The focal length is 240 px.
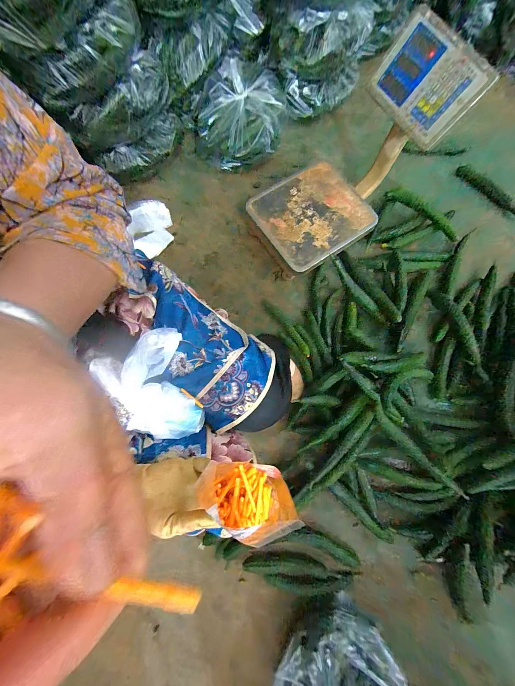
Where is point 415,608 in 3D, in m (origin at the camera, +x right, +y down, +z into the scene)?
(0.389, 0.655, 0.597)

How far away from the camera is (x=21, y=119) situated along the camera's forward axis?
0.485 ft

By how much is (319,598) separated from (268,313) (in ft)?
2.45

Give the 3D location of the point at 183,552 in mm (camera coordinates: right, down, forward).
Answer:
(-191, 537, 620)

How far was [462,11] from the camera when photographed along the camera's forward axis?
949mm

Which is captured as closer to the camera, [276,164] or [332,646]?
[332,646]

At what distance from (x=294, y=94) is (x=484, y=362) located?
1.07 m

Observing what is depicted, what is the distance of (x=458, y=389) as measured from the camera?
703mm

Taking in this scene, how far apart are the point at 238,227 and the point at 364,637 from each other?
3.639 feet

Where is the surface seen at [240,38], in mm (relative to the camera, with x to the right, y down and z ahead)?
(-59, -1045, 828)

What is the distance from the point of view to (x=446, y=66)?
50.0 cm

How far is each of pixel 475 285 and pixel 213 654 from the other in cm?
123.2

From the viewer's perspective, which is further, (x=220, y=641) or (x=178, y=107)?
(x=178, y=107)

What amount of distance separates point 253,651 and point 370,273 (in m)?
1.05

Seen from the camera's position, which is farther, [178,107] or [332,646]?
[178,107]

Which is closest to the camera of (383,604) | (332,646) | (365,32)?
(332,646)

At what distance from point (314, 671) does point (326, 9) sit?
161.2 centimetres

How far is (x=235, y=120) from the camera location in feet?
2.52

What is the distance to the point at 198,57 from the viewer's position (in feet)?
2.43

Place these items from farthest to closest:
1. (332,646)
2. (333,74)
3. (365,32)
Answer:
1. (333,74)
2. (365,32)
3. (332,646)

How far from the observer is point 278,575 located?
1.969 feet

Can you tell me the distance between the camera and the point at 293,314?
0.77 metres

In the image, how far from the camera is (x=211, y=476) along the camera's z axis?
283mm
